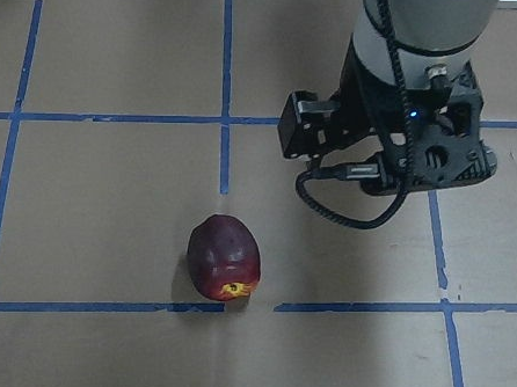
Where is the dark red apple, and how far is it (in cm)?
(223, 253), 80.5 cm
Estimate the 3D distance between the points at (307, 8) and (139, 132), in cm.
28.3
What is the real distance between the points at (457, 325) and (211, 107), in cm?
38.6
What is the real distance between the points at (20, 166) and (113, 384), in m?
0.29
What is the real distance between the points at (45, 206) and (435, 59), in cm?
56.6
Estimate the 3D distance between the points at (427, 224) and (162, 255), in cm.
29.7
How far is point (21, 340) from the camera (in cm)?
82.9
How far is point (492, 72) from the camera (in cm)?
103.0
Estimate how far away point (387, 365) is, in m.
0.83
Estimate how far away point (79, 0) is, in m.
1.05
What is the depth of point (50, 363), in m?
0.82
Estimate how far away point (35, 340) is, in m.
0.83
